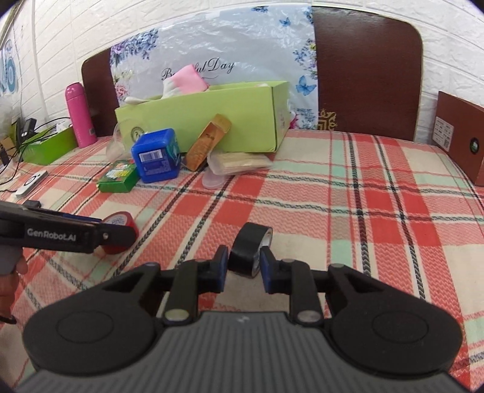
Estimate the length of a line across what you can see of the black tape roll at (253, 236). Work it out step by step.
Real span ≈ 3.4 cm
Opposite edges: (239, 274), (259, 224)
Span in pixels = √((259 − 239)² + (274 − 224)²) = 54 px
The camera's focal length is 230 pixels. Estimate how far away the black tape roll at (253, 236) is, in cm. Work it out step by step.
Depth = focal length × real span / span in pixels = 230 × 3.4 / 54 = 14.5 cm
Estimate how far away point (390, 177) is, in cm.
24.8
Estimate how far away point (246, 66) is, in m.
0.376
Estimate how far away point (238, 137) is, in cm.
29.5
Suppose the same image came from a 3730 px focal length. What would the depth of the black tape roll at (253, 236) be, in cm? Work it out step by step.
Depth = focal length × real span / span in pixels = 3730 × 3.4 / 54 = 234.9 cm
